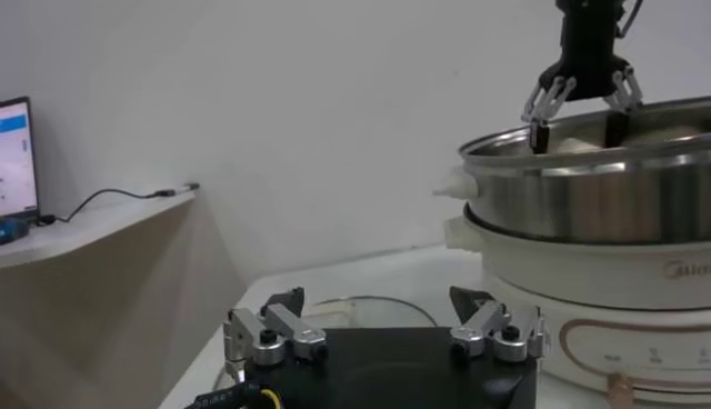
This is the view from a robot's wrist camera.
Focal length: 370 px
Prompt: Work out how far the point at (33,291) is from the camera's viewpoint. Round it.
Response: It's 84 cm away.

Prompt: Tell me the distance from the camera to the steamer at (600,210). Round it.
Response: Maybe 26 cm.

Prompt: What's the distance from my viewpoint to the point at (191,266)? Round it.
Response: 80 cm, roughly.

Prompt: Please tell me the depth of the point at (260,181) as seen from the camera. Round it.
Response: Estimated at 74 cm.

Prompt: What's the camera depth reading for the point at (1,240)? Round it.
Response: Around 52 cm.

